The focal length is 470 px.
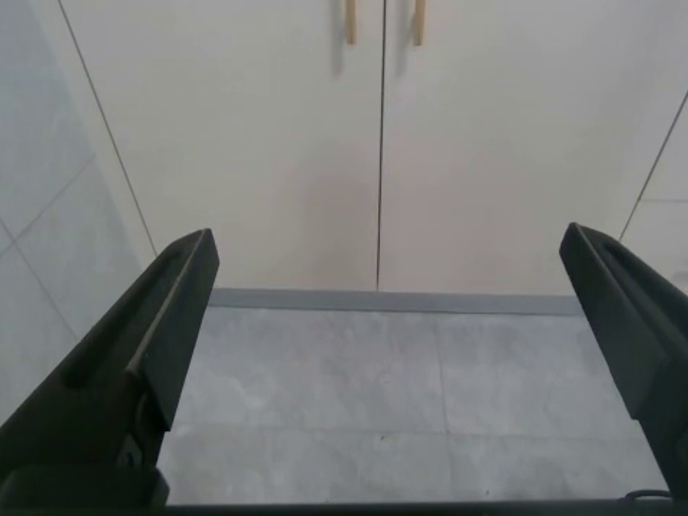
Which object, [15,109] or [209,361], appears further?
[209,361]

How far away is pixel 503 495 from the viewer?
29.20 inches

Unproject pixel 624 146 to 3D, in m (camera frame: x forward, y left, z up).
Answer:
(0.685, -0.420, 0.167)

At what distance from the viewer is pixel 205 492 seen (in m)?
0.756

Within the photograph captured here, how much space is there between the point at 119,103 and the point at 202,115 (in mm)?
120

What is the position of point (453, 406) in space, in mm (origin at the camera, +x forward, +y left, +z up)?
(861, -205, -276)

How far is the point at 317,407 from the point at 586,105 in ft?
2.195

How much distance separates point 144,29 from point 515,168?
0.562m

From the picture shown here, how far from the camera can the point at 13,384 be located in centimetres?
57.6

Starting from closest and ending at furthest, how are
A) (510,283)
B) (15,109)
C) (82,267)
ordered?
(15,109)
(82,267)
(510,283)

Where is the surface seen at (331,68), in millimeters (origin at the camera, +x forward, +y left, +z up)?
(637, 16, 258)

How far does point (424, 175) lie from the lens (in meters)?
0.744

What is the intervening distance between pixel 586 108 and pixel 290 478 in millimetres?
733

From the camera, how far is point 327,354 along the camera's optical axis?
95.8 centimetres

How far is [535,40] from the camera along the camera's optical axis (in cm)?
59.5

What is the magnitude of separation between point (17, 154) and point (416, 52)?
518 millimetres

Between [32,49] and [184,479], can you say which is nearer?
[32,49]

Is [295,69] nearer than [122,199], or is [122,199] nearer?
[295,69]

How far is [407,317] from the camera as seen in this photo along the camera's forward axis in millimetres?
1022

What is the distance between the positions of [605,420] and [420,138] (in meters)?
0.608

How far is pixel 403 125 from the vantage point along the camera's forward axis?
687 millimetres

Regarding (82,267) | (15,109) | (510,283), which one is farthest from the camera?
(510,283)

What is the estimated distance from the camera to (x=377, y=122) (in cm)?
68.8
